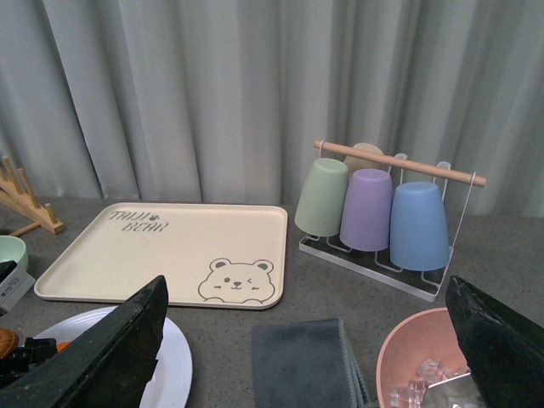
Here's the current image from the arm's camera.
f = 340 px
Is point <382, 291> less than 90 cm out from the lens? Return a boolean.
True
Estimate the camera's range to point <320, 308>.
Around 48.3 cm
distance camera point <421, 385>
Around 34.0 cm
